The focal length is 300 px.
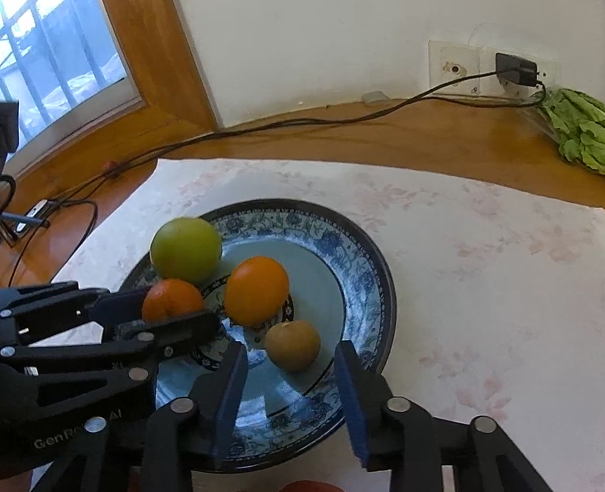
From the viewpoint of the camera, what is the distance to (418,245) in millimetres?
182

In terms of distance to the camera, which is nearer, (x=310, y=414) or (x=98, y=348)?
(x=98, y=348)

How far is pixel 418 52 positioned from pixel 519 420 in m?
0.45

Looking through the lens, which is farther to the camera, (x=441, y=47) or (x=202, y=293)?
(x=441, y=47)

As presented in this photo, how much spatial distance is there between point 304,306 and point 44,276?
0.33 metres

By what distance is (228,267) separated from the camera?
7.48 inches

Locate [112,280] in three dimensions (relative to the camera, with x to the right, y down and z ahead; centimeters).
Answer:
(-16.1, 2.6, 21.3)

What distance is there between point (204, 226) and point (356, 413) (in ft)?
0.45

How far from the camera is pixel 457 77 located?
1.166 ft

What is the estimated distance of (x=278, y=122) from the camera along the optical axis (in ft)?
1.21

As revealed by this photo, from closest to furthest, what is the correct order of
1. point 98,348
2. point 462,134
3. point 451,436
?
1. point 451,436
2. point 98,348
3. point 462,134

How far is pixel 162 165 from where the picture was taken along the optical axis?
1.178 ft

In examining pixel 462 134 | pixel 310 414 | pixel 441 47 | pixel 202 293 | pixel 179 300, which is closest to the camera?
pixel 310 414

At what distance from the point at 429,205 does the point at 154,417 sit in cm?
21.2

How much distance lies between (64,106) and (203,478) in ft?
2.92

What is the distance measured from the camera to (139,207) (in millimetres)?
289

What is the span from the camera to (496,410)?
101 millimetres

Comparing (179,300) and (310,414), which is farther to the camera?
(179,300)

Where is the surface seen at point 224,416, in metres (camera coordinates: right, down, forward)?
(-0.022, 0.048, 0.072)

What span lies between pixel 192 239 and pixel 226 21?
0.34 meters

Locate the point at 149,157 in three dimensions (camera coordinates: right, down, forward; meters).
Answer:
(-0.237, -0.143, 0.406)

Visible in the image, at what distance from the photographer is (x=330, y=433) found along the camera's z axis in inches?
3.81

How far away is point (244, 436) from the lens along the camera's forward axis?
0.11m
